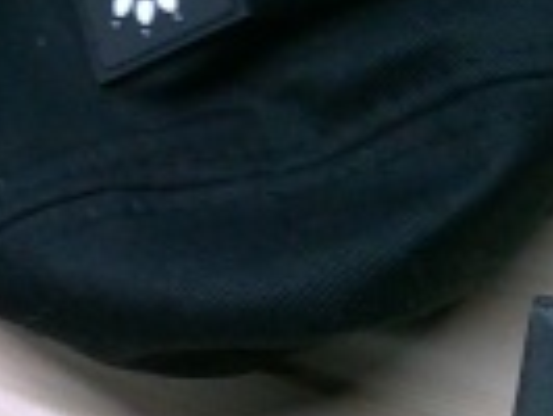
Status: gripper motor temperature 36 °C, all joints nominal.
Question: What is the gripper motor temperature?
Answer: The gripper motor temperature is 36 °C.

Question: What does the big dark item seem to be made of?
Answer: Woven fabric

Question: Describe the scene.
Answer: A dark fabric item that looks like a cap fills most of the view, with a curved seam and a dark patch bearing a white design at the top. It rests on a pale, beige-pink surface. Part of another dark object shows at the lower right edge.

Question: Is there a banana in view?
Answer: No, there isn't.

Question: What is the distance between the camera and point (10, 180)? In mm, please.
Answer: Around 164 mm

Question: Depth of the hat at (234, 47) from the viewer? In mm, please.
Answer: Around 155 mm

